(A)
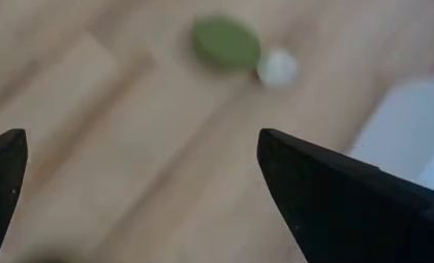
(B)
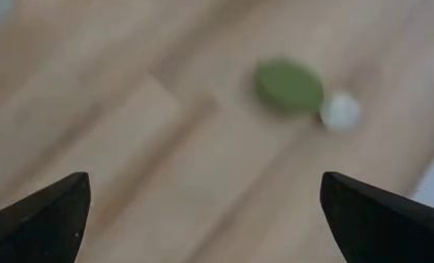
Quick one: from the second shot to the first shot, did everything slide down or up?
Up

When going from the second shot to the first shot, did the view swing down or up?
Down

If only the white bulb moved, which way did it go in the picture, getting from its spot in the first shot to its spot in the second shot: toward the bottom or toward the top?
Toward the bottom

